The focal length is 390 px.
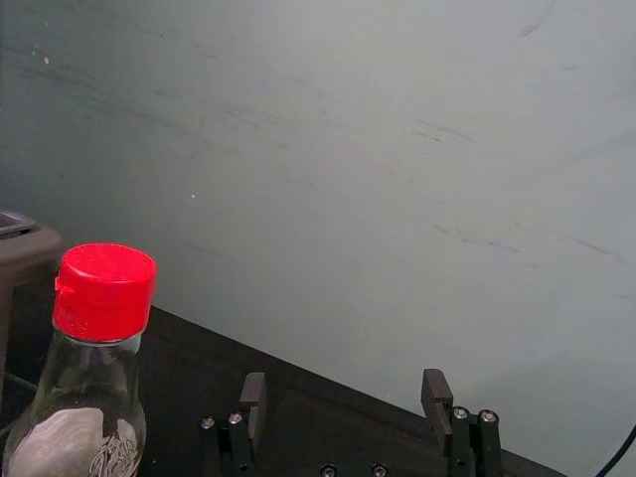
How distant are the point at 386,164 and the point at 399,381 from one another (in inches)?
15.25

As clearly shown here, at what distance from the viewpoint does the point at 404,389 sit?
0.708m

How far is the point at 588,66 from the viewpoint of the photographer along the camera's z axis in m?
0.538

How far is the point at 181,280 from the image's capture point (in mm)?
738

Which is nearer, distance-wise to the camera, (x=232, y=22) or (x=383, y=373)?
(x=232, y=22)

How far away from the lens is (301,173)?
0.649 meters

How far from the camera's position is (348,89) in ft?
1.986

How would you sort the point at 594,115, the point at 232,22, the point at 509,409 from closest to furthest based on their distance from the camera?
the point at 594,115, the point at 232,22, the point at 509,409

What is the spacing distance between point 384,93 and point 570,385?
1.866 ft

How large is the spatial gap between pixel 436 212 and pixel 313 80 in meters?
0.284

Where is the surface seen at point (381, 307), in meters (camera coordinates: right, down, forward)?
(0.111, 0.118, 0.679)

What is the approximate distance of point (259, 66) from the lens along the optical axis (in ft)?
2.038

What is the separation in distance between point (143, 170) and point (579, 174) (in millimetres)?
710

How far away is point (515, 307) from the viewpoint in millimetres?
635

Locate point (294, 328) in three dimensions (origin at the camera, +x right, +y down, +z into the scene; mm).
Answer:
(-42, 164, 720)

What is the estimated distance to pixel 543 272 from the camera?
2.014ft

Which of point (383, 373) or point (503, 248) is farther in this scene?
point (383, 373)

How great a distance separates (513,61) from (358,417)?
0.522m

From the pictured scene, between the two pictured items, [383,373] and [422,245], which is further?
[383,373]

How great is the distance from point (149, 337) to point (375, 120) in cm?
44.3

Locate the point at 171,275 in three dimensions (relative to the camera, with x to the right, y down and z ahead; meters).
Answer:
(-0.276, 0.069, 0.739)

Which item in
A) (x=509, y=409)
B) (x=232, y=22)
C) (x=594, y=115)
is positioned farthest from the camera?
(x=509, y=409)

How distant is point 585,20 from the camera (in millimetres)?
527
